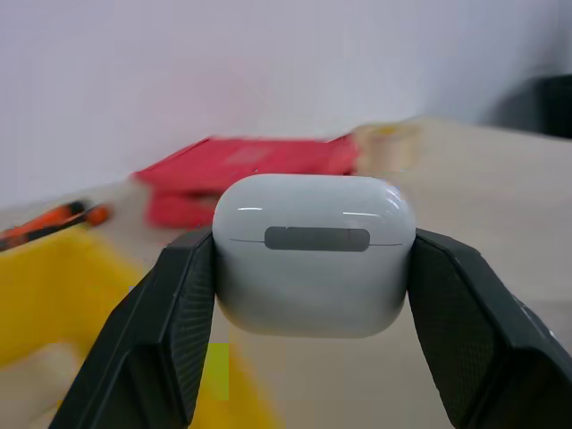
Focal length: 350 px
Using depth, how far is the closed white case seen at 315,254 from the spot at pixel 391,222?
around 20 mm
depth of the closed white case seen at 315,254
around 86 mm
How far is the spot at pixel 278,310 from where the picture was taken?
around 89 mm
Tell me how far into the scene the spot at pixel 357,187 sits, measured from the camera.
around 89 mm
